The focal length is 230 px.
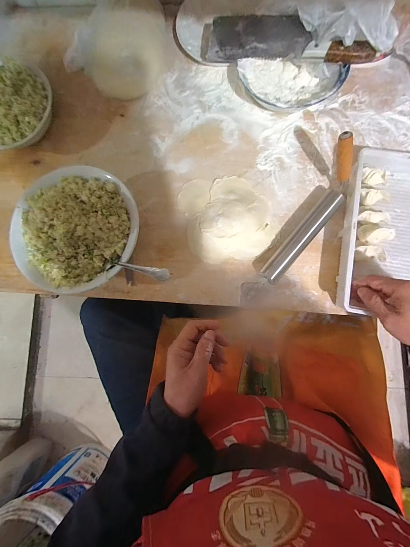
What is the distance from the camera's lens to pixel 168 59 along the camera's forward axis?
0.49 metres

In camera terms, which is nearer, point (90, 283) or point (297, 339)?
point (90, 283)

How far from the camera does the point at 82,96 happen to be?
50.4cm

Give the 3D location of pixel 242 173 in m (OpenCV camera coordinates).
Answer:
(0.076, -0.201, 0.460)

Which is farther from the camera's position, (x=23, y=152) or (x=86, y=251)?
(x=23, y=152)

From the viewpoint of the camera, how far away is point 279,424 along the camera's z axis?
319mm

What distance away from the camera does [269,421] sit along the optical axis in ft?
1.06

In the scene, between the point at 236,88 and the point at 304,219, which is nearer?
the point at 304,219

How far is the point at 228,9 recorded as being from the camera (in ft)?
1.65

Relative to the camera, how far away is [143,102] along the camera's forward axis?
0.49 metres

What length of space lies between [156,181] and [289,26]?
37.9cm

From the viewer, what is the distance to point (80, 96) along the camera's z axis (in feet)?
1.66

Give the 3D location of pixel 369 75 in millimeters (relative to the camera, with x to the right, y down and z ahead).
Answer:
(347, -419, 482)

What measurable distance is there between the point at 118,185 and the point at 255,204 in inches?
9.86

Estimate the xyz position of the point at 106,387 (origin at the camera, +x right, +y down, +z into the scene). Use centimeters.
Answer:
(-20.9, 24.1, 48.3)

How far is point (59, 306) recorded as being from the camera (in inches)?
41.47

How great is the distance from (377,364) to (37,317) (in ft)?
4.01

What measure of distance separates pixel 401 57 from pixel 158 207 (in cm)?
60.4

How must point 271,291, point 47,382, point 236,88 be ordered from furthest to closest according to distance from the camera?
point 47,382, point 236,88, point 271,291

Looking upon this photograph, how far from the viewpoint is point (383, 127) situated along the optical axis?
18.17 inches

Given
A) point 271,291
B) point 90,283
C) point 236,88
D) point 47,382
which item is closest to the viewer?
point 90,283

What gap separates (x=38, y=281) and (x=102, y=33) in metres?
0.51

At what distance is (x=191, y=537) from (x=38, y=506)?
0.80 meters
